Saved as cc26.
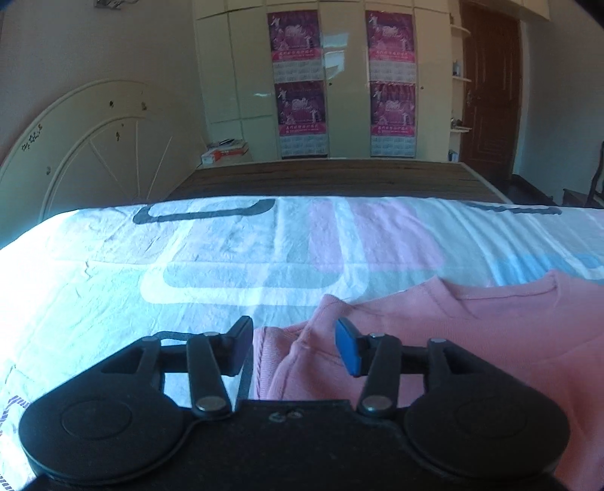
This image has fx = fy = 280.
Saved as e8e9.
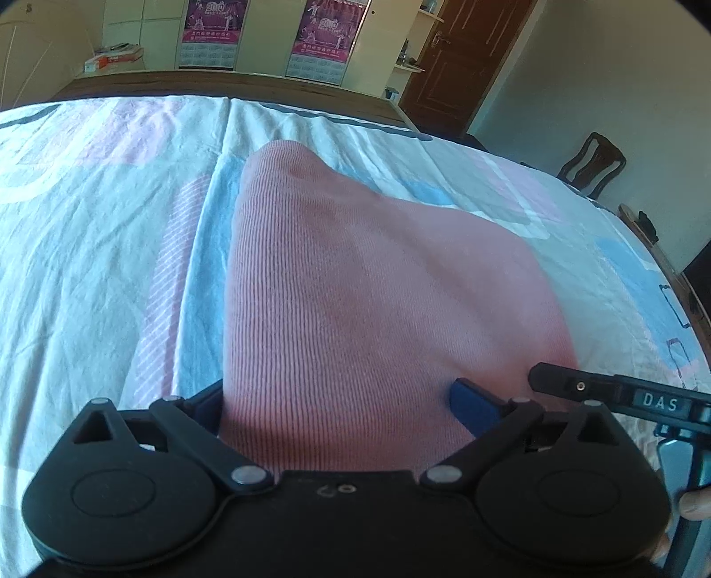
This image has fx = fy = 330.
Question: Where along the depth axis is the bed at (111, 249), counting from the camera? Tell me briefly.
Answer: About 0.18 m.

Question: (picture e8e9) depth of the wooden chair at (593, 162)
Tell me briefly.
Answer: That's 1.71 m.

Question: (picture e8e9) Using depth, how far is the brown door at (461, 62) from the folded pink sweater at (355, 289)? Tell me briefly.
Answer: Just about 3.22 m.

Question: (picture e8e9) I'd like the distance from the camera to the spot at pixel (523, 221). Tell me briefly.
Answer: Its depth is about 0.37 m.

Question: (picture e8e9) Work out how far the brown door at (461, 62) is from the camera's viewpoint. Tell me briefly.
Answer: Around 2.30 m.

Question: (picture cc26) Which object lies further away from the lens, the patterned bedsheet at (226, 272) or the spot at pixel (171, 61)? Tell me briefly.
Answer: Probably the spot at pixel (171, 61).

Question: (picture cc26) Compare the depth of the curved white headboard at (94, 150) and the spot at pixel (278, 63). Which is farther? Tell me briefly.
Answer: It would be the spot at pixel (278, 63).

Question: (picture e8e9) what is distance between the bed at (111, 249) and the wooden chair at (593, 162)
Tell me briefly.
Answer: I'd say 2.64 m.

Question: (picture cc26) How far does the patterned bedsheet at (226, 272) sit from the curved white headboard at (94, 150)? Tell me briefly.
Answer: ~1.05 m

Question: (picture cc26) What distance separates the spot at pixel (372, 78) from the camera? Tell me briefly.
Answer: The camera is 1.83 m from the spot at pixel (372, 78).

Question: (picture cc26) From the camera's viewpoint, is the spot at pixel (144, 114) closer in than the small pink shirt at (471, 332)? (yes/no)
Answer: No.

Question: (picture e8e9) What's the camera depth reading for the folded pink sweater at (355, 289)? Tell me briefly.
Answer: That's 0.15 m.

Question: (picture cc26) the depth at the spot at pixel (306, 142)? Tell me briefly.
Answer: Its depth is about 2.17 m.

